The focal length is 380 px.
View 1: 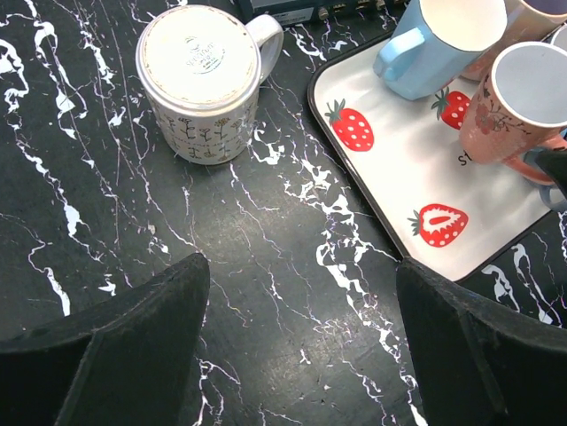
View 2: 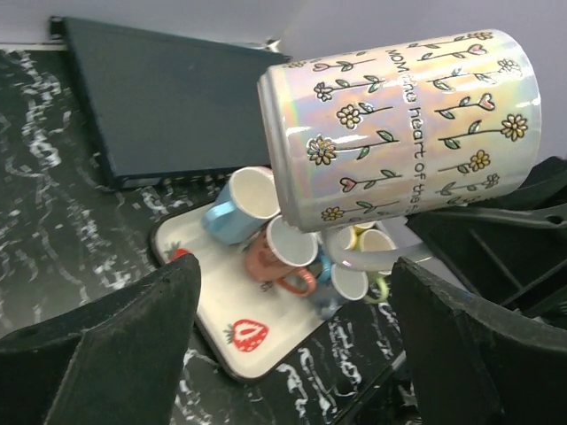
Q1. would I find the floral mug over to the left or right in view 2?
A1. Right

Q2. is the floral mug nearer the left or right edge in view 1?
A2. Right

